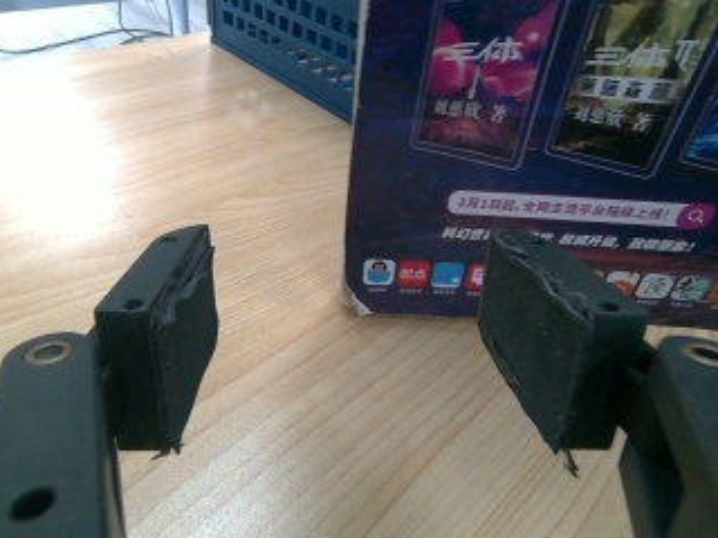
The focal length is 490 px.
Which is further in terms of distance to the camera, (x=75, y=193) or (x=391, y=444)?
(x=75, y=193)

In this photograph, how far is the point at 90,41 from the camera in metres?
1.87

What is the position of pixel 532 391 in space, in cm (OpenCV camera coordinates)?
(3.2, 2.3, 9.2)

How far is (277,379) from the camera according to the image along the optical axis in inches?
7.77

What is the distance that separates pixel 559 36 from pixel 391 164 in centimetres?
6.7

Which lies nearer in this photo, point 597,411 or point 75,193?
point 597,411

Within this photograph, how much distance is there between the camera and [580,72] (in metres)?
0.17

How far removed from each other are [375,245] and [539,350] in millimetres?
121

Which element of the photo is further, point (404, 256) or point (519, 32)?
point (404, 256)

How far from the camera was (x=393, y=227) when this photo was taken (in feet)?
0.66

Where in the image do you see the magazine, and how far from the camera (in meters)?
(571, 146), 0.183 meters

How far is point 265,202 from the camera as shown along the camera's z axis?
0.935 feet

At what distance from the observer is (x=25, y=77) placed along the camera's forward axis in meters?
0.36

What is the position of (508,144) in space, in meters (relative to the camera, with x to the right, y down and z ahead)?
(0.054, -0.045, 0.182)

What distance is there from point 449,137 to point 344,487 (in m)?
0.13

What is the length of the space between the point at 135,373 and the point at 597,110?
0.17 m

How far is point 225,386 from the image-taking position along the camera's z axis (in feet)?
0.63

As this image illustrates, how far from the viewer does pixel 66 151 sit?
0.29 metres
